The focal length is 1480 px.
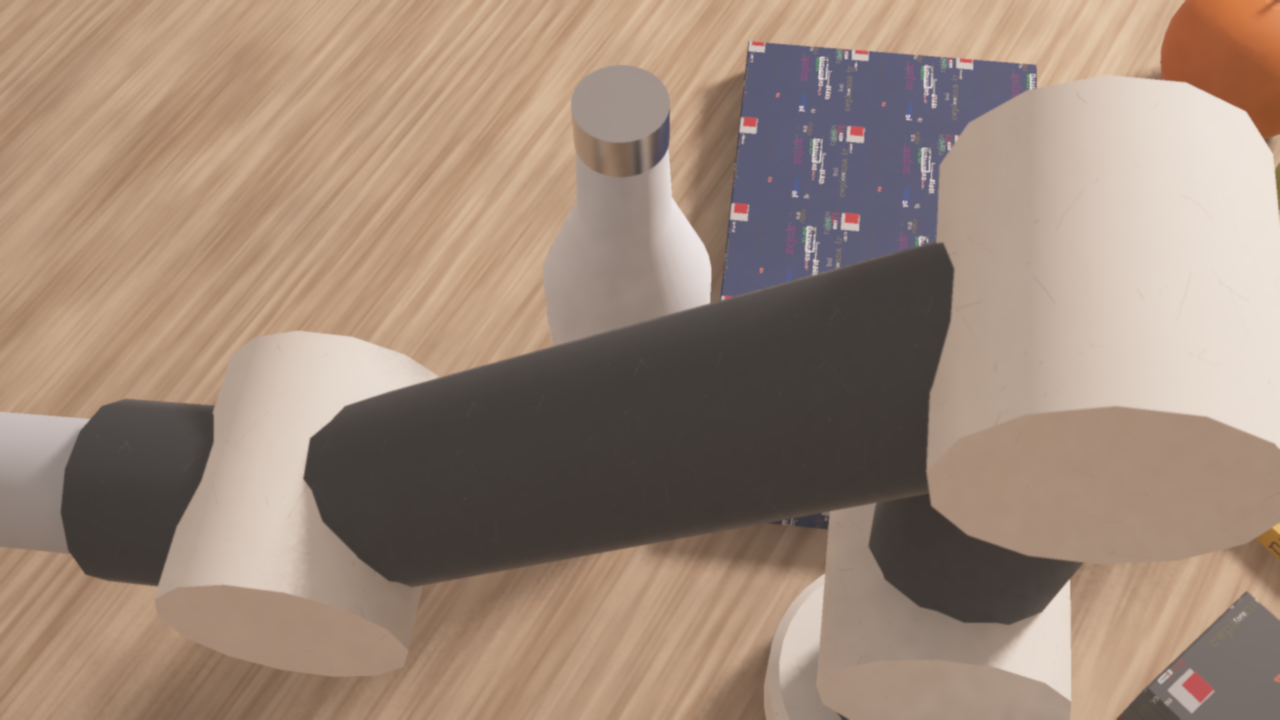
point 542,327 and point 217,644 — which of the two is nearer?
point 217,644

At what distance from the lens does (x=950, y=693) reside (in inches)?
17.28

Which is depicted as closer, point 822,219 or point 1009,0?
point 822,219

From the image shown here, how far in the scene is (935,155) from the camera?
0.69 metres

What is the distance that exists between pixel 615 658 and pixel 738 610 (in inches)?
2.14

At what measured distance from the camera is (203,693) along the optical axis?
1.943ft

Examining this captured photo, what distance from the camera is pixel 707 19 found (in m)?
0.77

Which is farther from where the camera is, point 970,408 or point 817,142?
point 817,142

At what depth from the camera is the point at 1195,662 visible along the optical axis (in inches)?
16.16

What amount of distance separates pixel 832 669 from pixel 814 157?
31.8cm

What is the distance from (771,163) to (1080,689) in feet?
0.89

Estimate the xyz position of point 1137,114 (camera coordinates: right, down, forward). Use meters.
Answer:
(0.107, -0.053, 0.316)

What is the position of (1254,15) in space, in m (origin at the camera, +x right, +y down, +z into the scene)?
(0.278, -0.156, 0.668)

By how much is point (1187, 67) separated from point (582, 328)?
349mm

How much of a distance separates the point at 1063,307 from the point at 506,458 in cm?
15.3

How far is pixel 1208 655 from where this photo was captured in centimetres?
41.1

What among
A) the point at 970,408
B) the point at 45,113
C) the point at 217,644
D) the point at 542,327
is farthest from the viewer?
the point at 45,113

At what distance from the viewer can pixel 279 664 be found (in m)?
0.47

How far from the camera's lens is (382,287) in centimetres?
68.8

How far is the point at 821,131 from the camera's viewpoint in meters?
0.70

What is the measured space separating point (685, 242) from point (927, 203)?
0.709 ft

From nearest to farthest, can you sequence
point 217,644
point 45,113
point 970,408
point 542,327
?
1. point 970,408
2. point 217,644
3. point 542,327
4. point 45,113

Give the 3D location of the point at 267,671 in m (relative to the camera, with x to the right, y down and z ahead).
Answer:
(-0.151, 0.126, 0.596)
